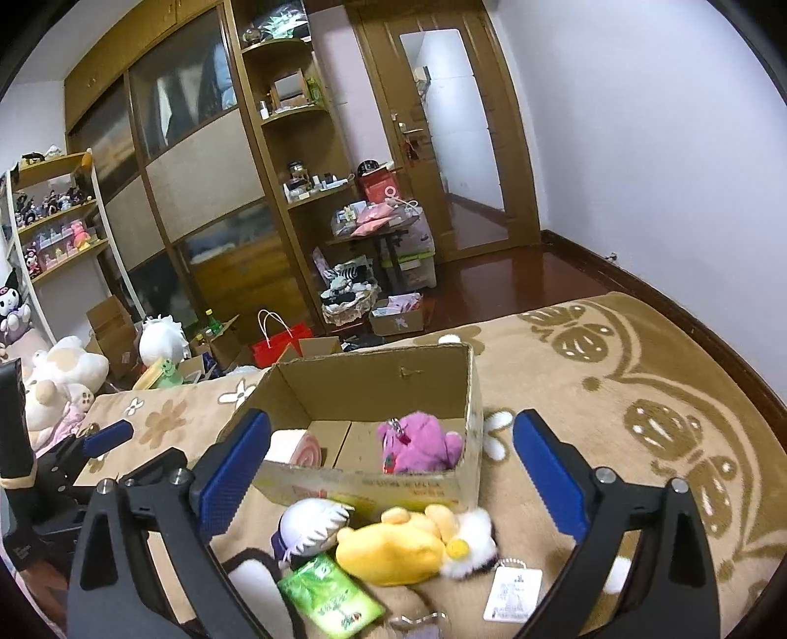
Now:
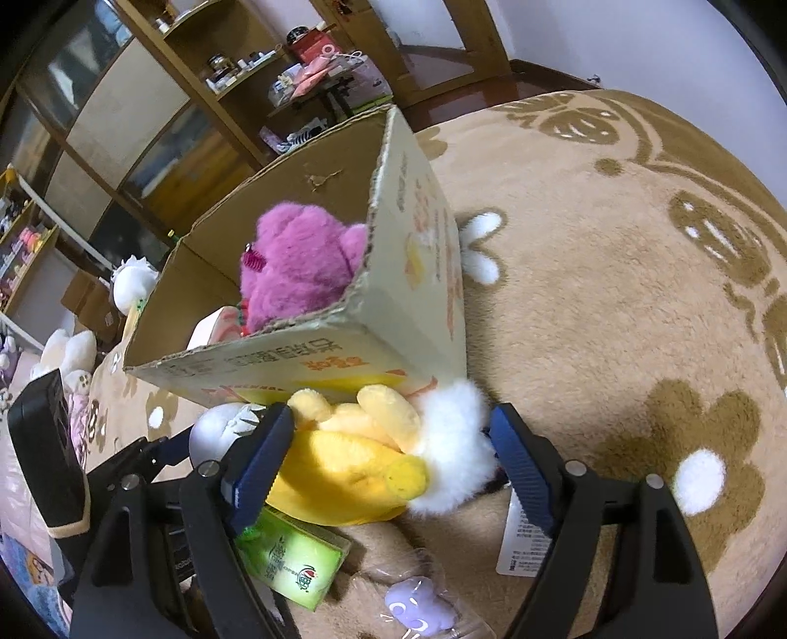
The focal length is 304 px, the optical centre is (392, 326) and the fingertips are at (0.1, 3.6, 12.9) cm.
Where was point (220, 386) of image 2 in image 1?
[319, 489]
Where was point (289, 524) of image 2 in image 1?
[352, 582]
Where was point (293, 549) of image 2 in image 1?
[353, 599]
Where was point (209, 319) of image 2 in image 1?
[293, 436]
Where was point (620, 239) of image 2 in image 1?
[584, 438]
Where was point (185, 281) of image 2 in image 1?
[272, 398]
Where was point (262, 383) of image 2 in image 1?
[365, 495]
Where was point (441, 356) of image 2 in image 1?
[472, 496]
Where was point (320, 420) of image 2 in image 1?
[404, 521]
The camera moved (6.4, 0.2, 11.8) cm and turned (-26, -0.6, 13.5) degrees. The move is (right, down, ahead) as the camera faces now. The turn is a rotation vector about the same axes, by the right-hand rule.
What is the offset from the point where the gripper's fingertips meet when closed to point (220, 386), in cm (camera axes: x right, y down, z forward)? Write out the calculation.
In image 1: (319, 489)
Lens distortion: too large to triangulate
Depth ≈ 15.3 cm
Right of the camera ≈ -10.0 cm
Down from the camera ≈ 3.5 cm
Offset = (right, down, depth) - fingertips = (-10.0, 3.5, 15.3) - (0.1, 3.6, 12.9) = (-10.1, -0.1, 2.4) cm
Would the fingertips close on that exact spot? no
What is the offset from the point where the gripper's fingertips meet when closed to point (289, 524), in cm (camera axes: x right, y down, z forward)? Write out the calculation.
In image 1: (352, 582)
Lens distortion: too large to triangulate
Depth ≈ 13.4 cm
Right of the camera ≈ -5.7 cm
Down from the camera ≈ 10.9 cm
Offset = (right, down, depth) - fingertips = (-5.7, 10.9, 13.4) - (0.1, 3.6, 12.9) = (-5.8, 7.3, 0.5) cm
Would the fingertips close on that exact spot? no
